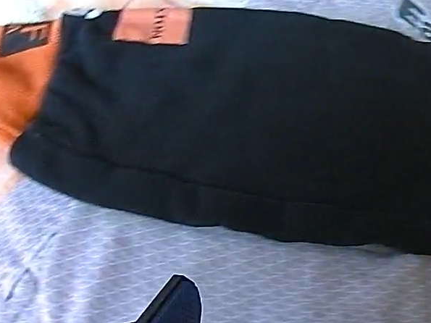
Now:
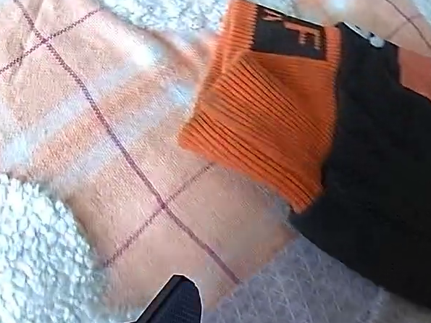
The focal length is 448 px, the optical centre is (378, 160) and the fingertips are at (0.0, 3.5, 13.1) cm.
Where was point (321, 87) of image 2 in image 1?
[41, 65]
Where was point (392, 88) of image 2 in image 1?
[102, 45]
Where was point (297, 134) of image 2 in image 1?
[13, 103]
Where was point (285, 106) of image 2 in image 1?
[6, 87]
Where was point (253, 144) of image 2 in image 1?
out of view
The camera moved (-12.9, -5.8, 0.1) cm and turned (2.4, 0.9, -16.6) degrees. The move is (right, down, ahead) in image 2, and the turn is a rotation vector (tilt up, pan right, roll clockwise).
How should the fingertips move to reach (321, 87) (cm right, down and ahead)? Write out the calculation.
Match in image 1: (41, 65)
Lens distortion: too large to triangulate
Depth by eye ≈ 17.3 cm
Right of the camera = (x − centre x) × depth ÷ focal length = (321 − 378) × 17.3 ÷ 448 = -2.2 cm
Down from the camera = (y − centre y) × depth ÷ focal length = (87 − 160) × 17.3 ÷ 448 = -2.8 cm
Offset = (right, down, depth) − fingertips = (-2.2, -2.8, 17.3) − (0.0, 3.5, 13.1) = (-2.2, -6.3, 4.2) cm
Between the fingers? no
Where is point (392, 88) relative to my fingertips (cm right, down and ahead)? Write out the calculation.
Match in image 1: (102, 45)
Lens distortion: too large to triangulate
Depth by eye ≈ 19.5 cm
Right of the camera = (x − centre x) × depth ÷ focal length = (392 − 378) × 19.5 ÷ 448 = 0.6 cm
Down from the camera = (y − centre y) × depth ÷ focal length = (88 − 160) × 19.5 ÷ 448 = -3.1 cm
Offset = (right, down, depth) − fingertips = (0.6, -3.1, 19.5) − (0.0, 3.5, 13.1) = (0.6, -6.6, 6.4) cm
Between the fingers? no
